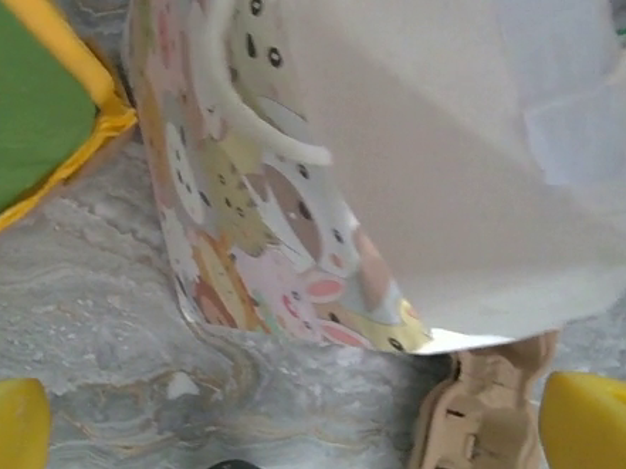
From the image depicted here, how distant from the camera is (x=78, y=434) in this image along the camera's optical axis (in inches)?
14.22

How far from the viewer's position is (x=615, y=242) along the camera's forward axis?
0.721 feet

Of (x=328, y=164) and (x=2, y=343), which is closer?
(x=328, y=164)

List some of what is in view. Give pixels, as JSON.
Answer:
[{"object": "bag", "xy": [419, 111]}]

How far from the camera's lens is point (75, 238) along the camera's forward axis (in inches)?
14.53

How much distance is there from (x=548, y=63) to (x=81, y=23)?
0.313m

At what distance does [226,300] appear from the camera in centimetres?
29.0

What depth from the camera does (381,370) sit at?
0.459 m

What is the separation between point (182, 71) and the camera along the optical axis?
0.746 feet

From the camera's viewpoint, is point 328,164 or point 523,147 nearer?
point 328,164

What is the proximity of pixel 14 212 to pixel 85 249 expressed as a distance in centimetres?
7.8

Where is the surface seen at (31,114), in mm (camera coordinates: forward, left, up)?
(310, 163, 70)

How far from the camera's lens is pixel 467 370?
0.438 metres

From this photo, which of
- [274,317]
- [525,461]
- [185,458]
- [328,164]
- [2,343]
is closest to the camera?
[328,164]

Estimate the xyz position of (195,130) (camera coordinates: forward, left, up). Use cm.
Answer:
(23.0, 5.0, 4.4)

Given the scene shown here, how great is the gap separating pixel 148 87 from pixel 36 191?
87 mm

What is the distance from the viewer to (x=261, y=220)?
20.3 cm

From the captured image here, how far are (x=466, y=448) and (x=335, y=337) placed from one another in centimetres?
32.9
